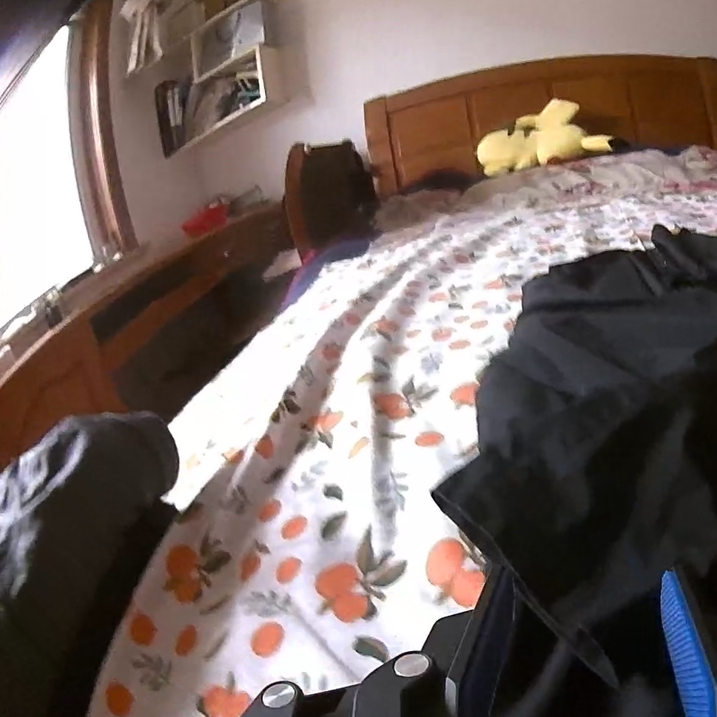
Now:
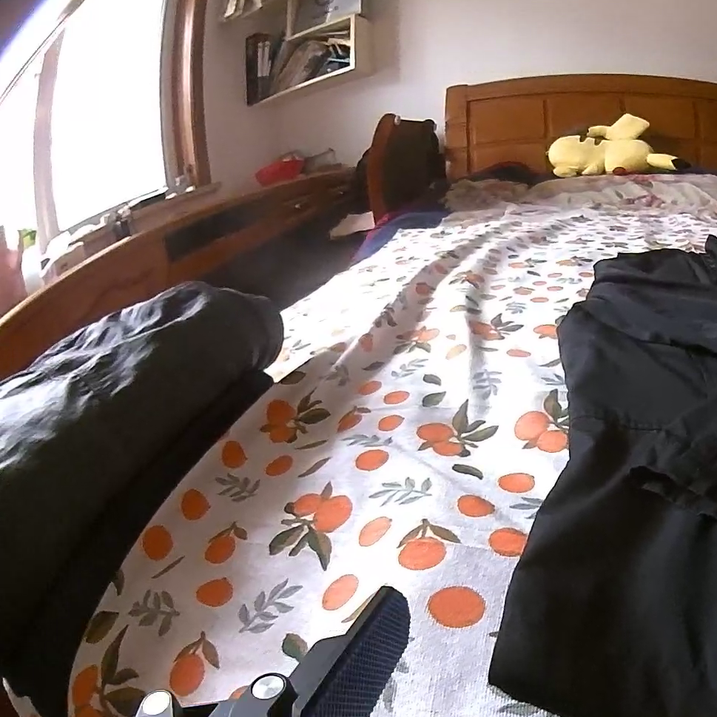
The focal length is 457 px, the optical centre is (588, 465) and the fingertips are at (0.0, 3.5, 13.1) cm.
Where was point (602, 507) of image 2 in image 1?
out of view
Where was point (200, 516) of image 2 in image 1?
[127, 712]
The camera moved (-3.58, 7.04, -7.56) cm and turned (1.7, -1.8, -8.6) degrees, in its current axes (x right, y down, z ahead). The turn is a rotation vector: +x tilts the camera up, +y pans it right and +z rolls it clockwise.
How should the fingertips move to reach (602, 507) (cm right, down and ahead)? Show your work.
Same point in image 1: out of view, so can't triangulate
Depth by eye: about 19.7 cm
Right of the camera = (x - centre x) * depth / focal length = (602 - 588) * 19.7 / 457 = 0.6 cm
Down from the camera = (y - centre y) * depth / focal length = (507 - 465) * 19.7 / 457 = 1.8 cm
Offset = (right, down, depth) - fingertips = (0.6, 1.8, 19.7) - (0.0, 3.5, 13.1) = (0.6, -1.7, 6.6) cm
Between the fingers? no
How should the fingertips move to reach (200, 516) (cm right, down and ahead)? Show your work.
Same point in image 1: (127, 712)
Lens distortion: too large to triangulate
Depth by eye: about 19.8 cm
Right of the camera: about -23.3 cm
Down from the camera: about 3.0 cm
Offset = (right, down, depth) - fingertips = (-23.3, 3.0, 19.8) - (0.0, 3.5, 13.1) = (-23.3, -0.5, 6.7) cm
Between the fingers? no
